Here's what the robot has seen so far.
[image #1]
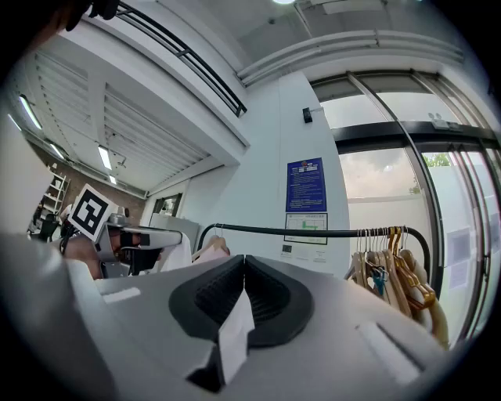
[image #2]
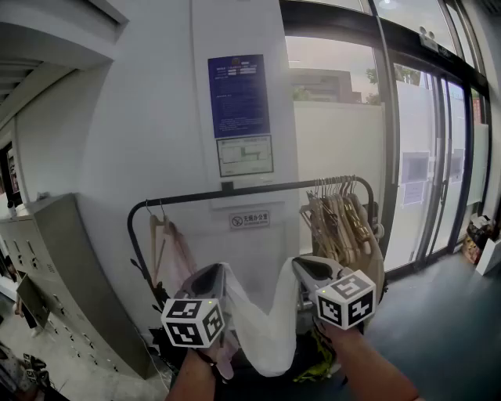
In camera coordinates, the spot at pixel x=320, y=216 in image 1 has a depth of 734 mm.
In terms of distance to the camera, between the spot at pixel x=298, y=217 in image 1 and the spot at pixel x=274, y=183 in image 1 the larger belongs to the spot at pixel x=274, y=183 in image 1.
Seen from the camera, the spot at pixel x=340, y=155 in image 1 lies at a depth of 1111 mm.
